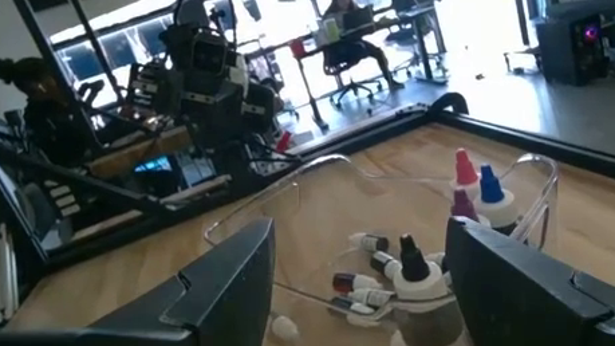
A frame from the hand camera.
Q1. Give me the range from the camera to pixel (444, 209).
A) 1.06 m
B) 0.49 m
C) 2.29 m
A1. B

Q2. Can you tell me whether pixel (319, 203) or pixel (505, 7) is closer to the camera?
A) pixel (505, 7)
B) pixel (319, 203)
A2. B

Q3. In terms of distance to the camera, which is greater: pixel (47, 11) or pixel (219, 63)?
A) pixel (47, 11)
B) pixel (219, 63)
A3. A

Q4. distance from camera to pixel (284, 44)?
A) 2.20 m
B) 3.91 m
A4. B

